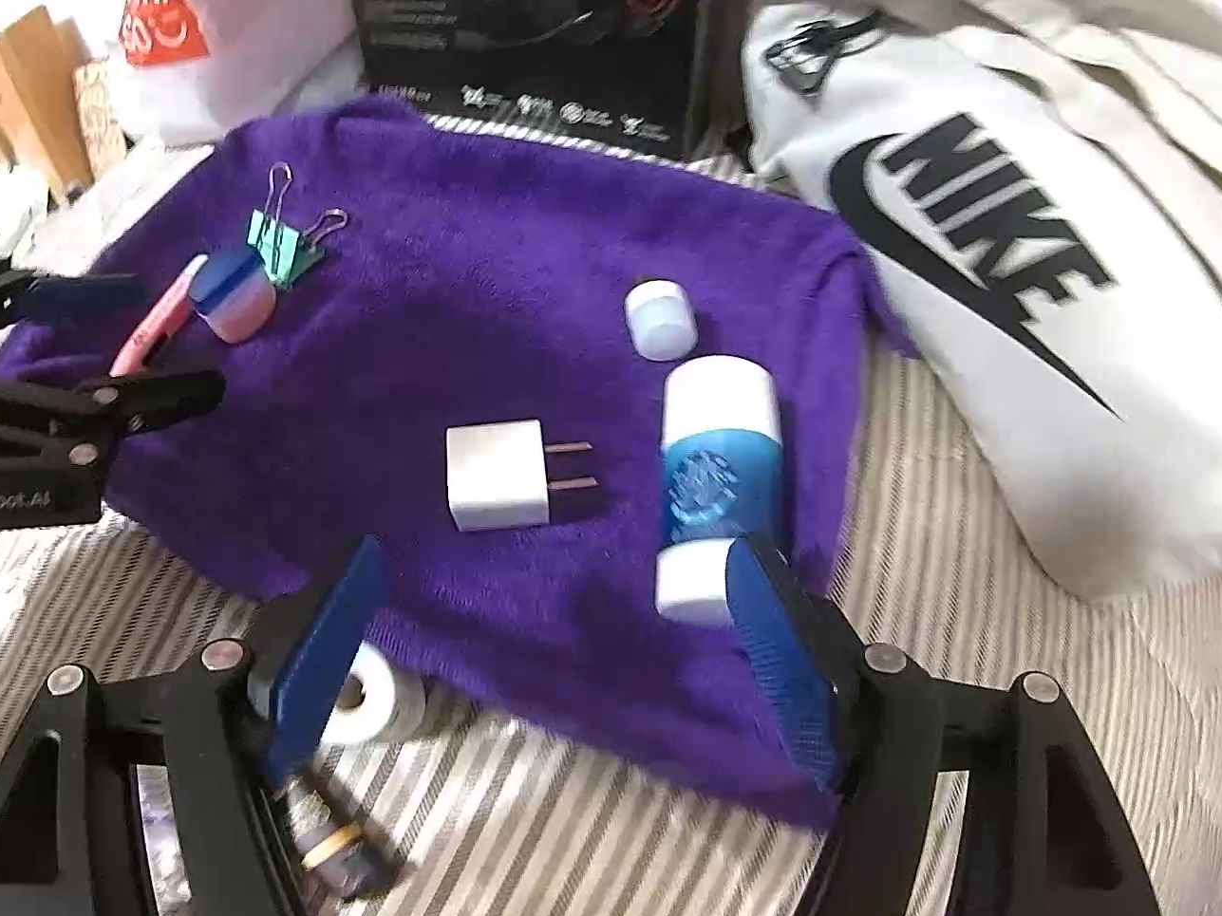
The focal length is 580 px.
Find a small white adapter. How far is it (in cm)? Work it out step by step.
Pixel: (496, 463)
Edges: (515, 422), (525, 526)
Size in pixels = √((525 - 515)² + (526 - 422)²) = 104 px
Actual size ≈ 3.1 cm
Distance from the camera = focal length × actual size / size in pixels = 580 × 3.1 / 104 = 17.3 cm
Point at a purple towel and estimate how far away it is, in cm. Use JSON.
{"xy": [485, 262], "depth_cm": 25.0}
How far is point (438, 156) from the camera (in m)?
0.263
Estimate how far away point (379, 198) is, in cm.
27.8
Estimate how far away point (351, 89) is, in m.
0.340
